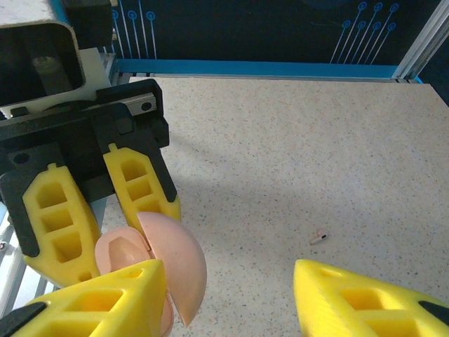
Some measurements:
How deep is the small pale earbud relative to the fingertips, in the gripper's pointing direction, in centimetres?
24.7 centimeters.

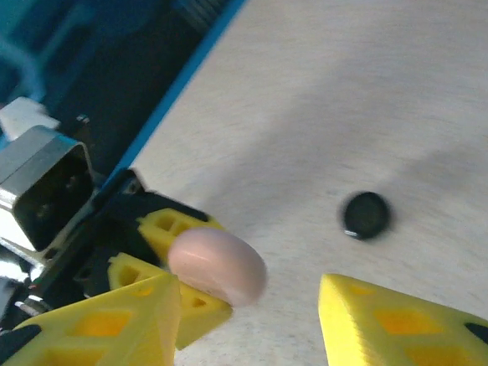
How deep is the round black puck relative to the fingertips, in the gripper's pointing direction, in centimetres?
19.3 centimeters.

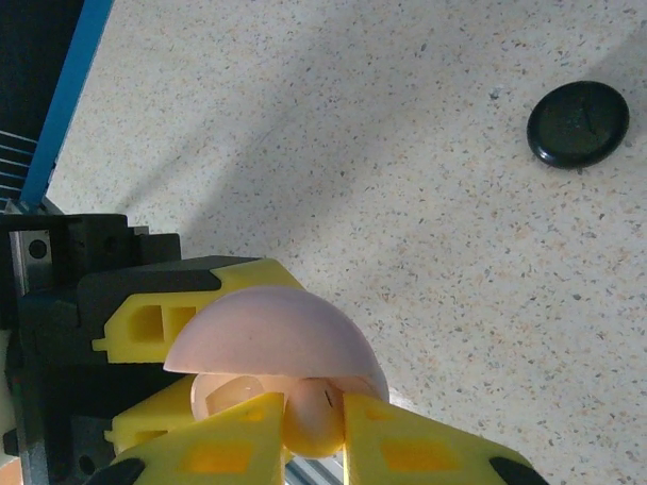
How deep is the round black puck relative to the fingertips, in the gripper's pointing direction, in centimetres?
17.0 centimeters.

